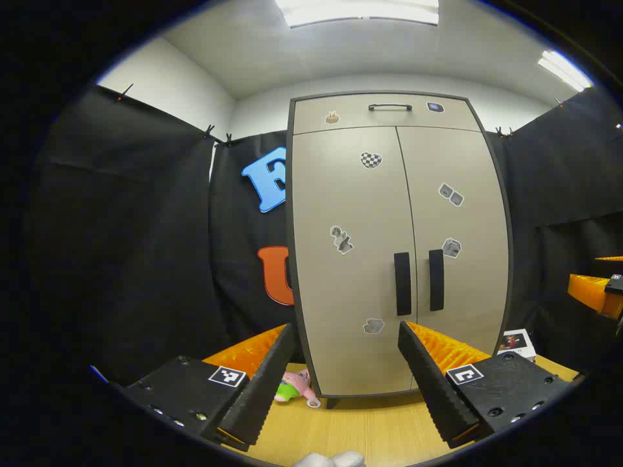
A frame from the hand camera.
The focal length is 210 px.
spatial distance pixel (245, 360) to pixel (289, 96) (centimetres) ... 186.1
camera depth of pixel (432, 139) (centimetres) ... 38.3
additional distance pixel (289, 96) beyond pixel (426, 247) (centimetres) ... 98.8
farther target (pixel (309, 81), pixel (219, 336)) ... pixel (309, 81)
est. distance pixel (261, 98) to pixel (426, 247) (centimetres) ... 185.6
pixel (261, 98) range from camera (centimetres) ... 142.2
